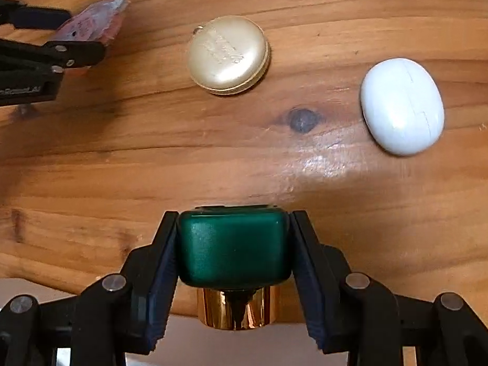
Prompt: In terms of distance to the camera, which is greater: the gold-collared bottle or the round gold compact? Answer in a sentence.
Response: For the gold-collared bottle versus the round gold compact, the deeper object is the round gold compact.

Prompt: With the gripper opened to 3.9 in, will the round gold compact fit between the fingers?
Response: Yes.

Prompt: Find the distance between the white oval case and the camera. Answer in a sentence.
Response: The camera sees the white oval case at a depth of 6.0 in.

